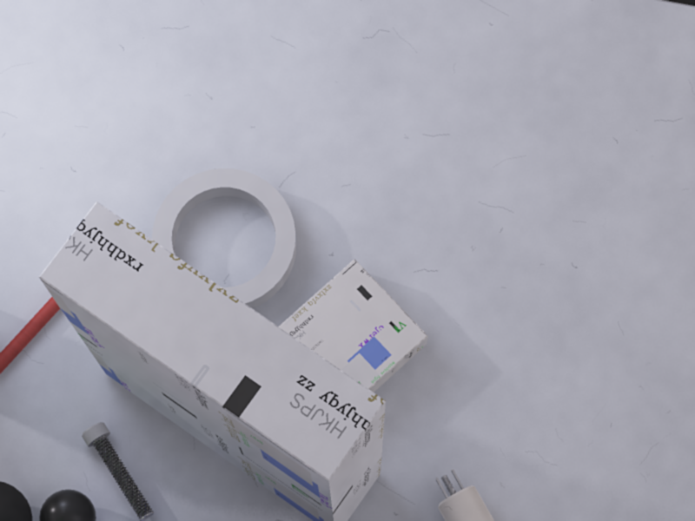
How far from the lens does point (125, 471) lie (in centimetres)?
136.4

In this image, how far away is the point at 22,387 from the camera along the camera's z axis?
139.1 cm

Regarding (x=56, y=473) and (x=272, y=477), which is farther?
(x=56, y=473)

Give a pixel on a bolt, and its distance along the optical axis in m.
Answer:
(116, 468), 1.362 m

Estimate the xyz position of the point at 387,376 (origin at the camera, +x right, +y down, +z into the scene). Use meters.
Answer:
(0.029, 0.084, 1.377)

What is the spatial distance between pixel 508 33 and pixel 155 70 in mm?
270

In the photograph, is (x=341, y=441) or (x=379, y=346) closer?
(x=341, y=441)

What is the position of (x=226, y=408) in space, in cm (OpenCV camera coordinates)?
(-6.8, 8.4, 108.0)

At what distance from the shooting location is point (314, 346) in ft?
4.480

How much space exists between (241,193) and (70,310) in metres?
0.288

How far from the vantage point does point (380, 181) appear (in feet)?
4.684

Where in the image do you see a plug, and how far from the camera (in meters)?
(462, 503), 1.336 meters

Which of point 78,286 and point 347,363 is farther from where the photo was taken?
point 347,363

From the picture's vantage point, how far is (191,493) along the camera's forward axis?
4.499 feet

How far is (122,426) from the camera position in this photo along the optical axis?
1.384 meters

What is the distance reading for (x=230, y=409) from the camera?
107.9 cm

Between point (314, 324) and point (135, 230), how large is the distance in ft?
0.950

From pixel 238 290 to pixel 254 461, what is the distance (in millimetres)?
175

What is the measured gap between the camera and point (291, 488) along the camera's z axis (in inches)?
49.24
